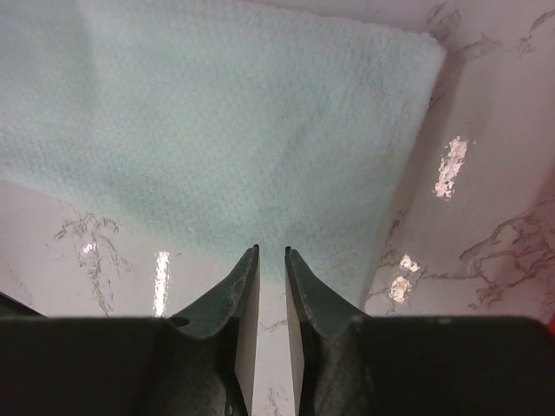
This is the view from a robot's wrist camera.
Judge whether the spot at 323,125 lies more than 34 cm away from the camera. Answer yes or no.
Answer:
No.
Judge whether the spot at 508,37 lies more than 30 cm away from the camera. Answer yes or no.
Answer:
No.
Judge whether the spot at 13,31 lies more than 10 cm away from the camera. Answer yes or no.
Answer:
Yes.
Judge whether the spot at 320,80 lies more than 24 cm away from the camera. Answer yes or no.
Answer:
No.
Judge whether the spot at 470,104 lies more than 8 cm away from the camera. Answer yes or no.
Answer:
Yes.
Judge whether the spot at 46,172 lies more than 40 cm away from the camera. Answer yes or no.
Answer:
No.
